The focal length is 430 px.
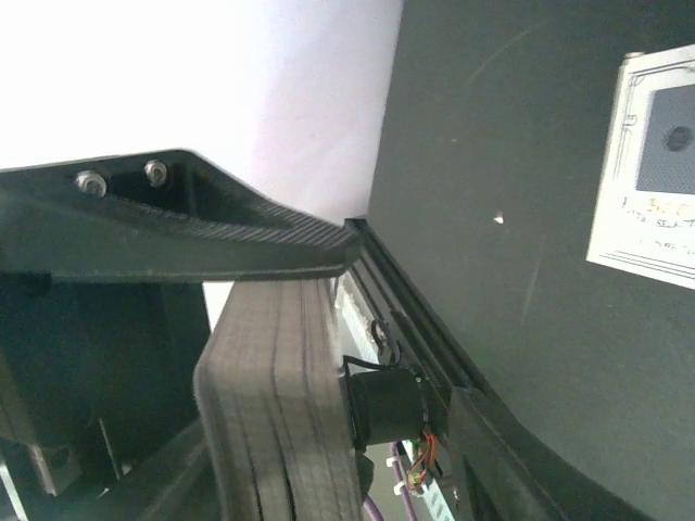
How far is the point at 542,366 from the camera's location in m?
0.26

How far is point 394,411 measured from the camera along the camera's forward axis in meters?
0.36

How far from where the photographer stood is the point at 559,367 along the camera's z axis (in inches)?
9.62

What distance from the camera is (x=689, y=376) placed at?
6.95 inches

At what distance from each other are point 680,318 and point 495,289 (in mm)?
126

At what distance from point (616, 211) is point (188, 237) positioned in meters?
0.18

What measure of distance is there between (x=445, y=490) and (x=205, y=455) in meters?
0.35

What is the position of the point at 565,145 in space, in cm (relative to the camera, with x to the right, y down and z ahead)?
(12.5, -6.5, 23.8)

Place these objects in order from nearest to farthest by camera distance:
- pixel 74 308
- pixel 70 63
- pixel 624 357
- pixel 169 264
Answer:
pixel 169 264 → pixel 74 308 → pixel 624 357 → pixel 70 63

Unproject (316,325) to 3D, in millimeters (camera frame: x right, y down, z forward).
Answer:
(-4, 10, 69)

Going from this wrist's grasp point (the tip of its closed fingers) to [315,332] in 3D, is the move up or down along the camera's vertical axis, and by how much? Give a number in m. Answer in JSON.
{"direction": "up", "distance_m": 0.022}

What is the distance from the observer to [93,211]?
86mm

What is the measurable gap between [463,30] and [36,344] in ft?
1.15

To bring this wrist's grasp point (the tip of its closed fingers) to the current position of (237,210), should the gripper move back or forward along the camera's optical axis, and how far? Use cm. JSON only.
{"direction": "forward", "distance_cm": 2.1}

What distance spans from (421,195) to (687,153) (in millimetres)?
256

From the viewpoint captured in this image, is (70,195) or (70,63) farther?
(70,63)

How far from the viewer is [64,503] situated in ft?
0.41

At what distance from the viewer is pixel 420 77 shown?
0.40 metres

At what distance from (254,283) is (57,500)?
0.331 ft

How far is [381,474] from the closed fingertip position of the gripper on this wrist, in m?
0.46

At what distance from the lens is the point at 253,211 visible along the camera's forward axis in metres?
0.11

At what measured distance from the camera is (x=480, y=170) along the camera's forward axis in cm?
31.5

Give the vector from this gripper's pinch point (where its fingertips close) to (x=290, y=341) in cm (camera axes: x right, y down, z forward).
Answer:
(-1.1, -2.1, -3.2)

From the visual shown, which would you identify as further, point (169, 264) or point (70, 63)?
point (70, 63)

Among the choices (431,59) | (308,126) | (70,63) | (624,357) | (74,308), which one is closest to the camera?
(74,308)

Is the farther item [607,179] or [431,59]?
[431,59]

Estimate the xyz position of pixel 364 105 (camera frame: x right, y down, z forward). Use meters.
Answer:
(0.027, -0.202, 0.548)
